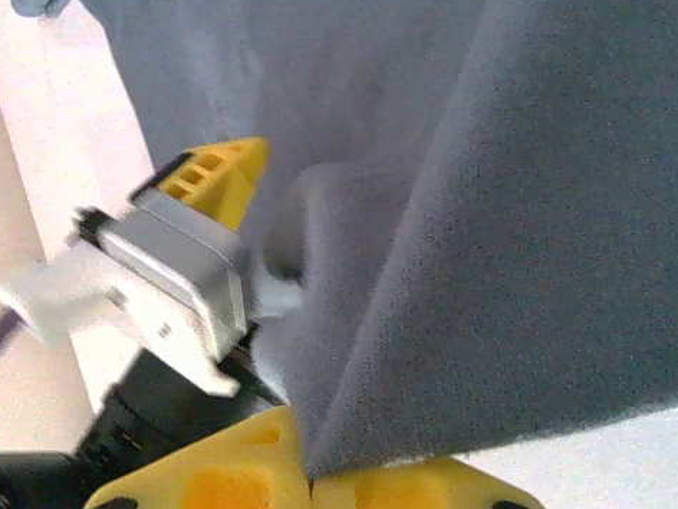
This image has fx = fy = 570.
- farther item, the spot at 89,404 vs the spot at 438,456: The spot at 89,404
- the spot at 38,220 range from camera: 69.0 centimetres
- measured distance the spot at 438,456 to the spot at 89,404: 79.2 centimetres
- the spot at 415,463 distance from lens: 7.4 centimetres
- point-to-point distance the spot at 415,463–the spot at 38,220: 73.3 centimetres
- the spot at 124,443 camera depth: 22.1 centimetres
